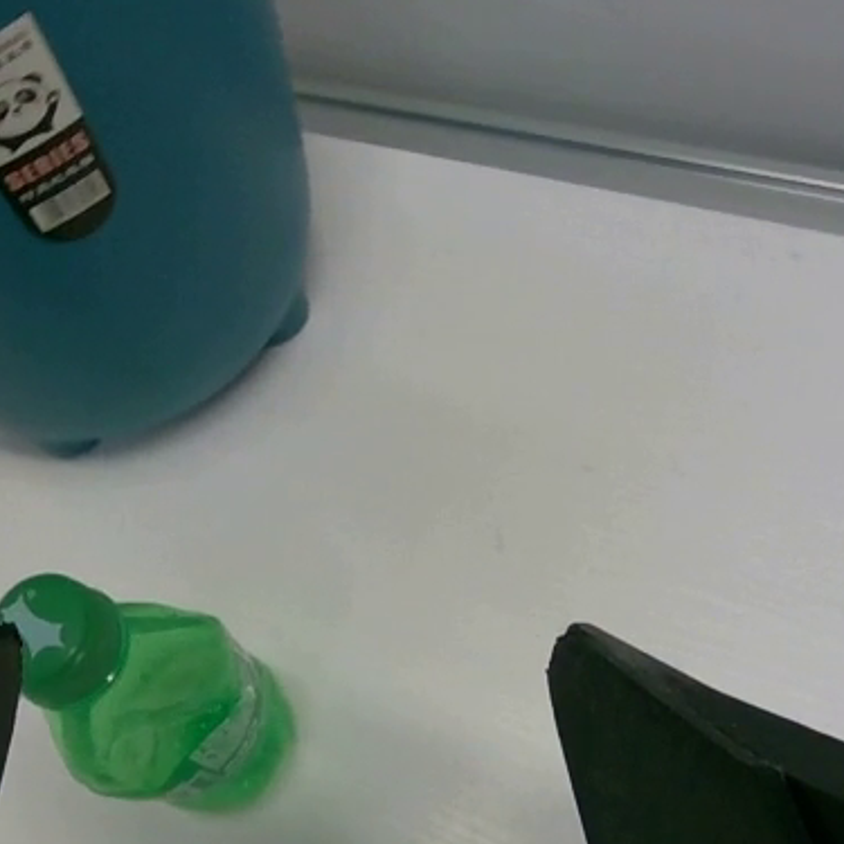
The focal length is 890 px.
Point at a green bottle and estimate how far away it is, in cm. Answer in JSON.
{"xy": [165, 712], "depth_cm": 24.9}
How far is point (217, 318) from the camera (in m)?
0.345
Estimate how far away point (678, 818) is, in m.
0.101
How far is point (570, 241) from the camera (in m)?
0.406
